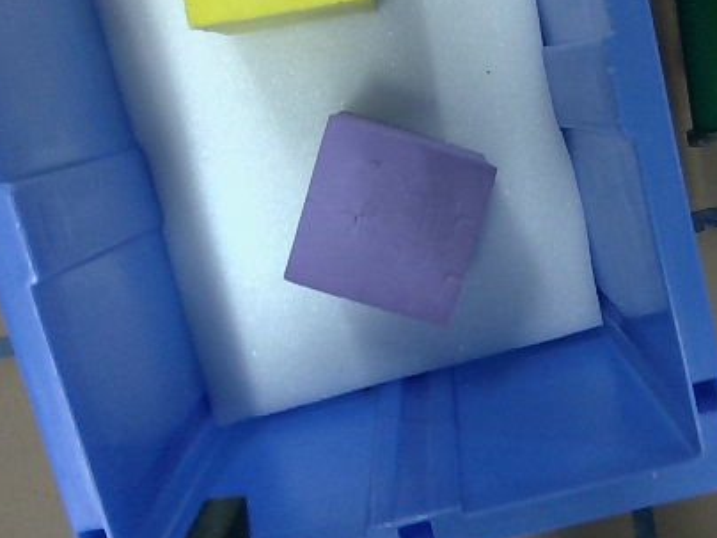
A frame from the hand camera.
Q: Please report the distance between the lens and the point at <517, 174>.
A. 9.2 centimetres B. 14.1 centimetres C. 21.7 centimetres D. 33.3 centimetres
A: D
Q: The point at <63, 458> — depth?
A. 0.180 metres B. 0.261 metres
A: B
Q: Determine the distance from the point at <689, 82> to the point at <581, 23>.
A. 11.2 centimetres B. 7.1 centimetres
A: B
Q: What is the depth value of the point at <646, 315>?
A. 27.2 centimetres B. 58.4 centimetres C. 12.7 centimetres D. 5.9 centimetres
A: A
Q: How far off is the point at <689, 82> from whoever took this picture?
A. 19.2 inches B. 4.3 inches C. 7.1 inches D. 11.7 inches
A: D
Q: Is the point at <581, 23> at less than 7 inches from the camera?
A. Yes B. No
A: B
